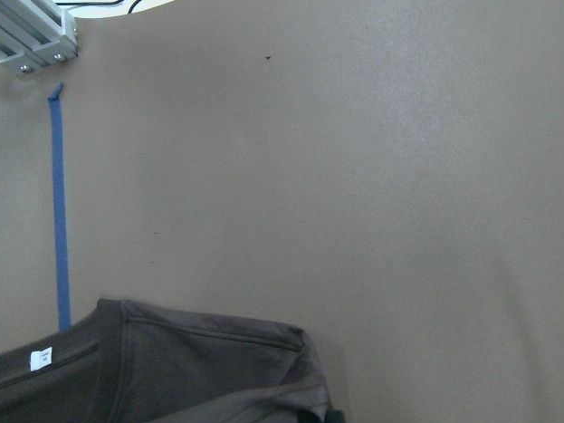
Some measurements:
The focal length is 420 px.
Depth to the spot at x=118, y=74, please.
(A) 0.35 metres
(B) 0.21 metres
A
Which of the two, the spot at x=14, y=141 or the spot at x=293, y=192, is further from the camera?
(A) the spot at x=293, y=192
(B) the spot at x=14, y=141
B
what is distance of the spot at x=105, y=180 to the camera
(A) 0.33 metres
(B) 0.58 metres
A
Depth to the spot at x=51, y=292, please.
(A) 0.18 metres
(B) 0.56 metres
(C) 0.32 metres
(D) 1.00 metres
C
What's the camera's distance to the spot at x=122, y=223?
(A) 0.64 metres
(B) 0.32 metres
B
